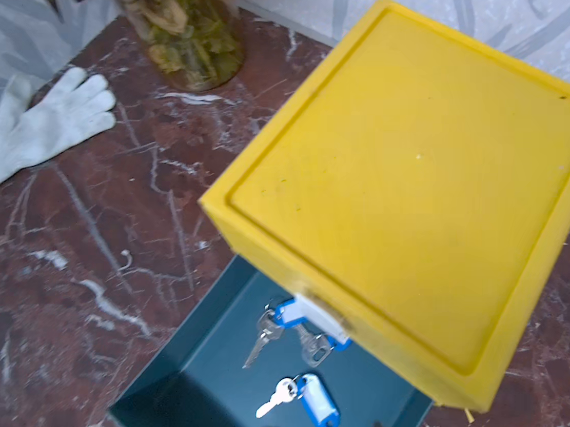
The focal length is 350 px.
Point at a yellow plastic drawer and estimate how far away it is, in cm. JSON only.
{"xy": [400, 198], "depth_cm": 20.6}
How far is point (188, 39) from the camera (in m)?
0.461
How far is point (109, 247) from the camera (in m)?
0.439
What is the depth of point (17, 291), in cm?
42.2
